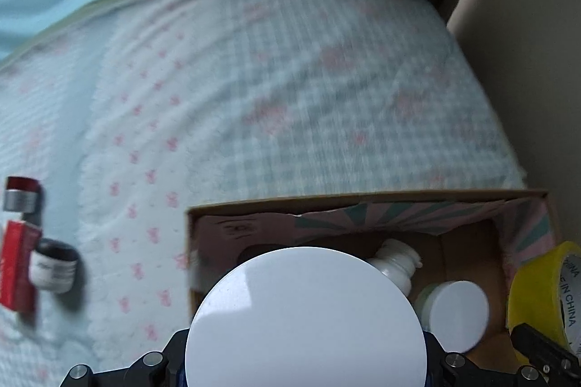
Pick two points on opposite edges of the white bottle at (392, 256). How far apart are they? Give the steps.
True size ≈ 3.8 cm
Endpoints: (380, 246), (413, 276)
Apparent size = sqrt((413 - 380)^2 + (276 - 246)^2) = 45 px
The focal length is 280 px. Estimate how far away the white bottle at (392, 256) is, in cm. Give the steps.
Distance from the camera = focal length * true size / apparent size = 280 * 3.8 / 45 = 23.6 cm
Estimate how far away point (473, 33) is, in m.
0.45
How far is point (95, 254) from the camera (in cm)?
22.9
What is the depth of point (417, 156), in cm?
28.5
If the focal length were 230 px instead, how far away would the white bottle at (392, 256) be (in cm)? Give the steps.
Distance from the camera = focal length * true size / apparent size = 230 * 3.8 / 45 = 19.4 cm
